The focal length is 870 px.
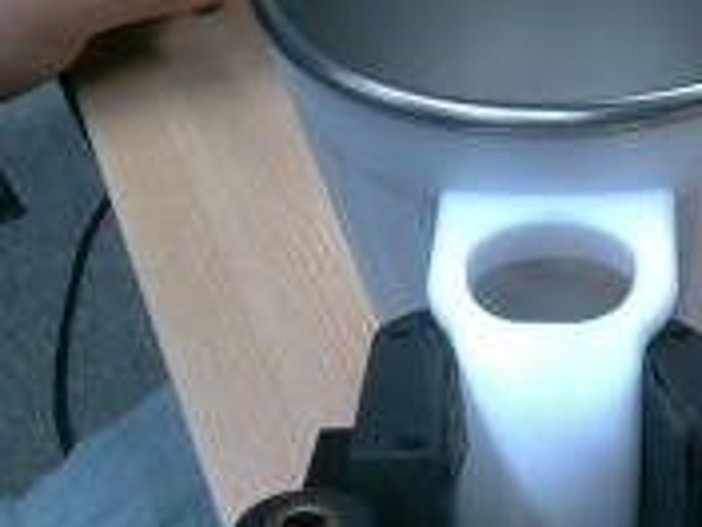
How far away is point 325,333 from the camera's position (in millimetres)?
206

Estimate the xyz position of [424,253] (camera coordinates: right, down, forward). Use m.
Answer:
(0.008, -0.001, 0.096)

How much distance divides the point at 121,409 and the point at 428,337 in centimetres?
94.6

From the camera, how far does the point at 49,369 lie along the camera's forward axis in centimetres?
103.7

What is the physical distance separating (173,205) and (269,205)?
27 millimetres

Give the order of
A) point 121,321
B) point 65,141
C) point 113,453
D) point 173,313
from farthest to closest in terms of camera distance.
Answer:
point 65,141 > point 121,321 > point 113,453 > point 173,313

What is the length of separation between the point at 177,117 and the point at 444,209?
0.634 ft

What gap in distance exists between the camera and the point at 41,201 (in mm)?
1212

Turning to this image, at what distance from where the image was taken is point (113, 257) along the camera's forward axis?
3.669 ft

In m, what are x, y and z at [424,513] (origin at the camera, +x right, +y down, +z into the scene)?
(0.006, 0.020, 0.068)

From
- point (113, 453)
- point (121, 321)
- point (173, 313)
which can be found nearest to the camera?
point (173, 313)

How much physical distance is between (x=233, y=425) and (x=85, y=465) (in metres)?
0.09

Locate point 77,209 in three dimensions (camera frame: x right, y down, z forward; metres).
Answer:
(-0.350, -0.068, 1.187)

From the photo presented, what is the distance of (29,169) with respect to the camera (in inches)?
49.34

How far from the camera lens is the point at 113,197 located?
250mm

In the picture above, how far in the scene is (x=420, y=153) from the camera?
8.4 cm

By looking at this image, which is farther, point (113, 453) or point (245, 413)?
point (113, 453)

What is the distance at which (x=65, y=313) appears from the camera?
1078mm

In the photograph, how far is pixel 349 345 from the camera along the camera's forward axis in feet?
0.66

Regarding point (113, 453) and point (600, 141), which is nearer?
point (600, 141)

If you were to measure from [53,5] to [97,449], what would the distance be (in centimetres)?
12.6

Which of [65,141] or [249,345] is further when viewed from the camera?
[65,141]
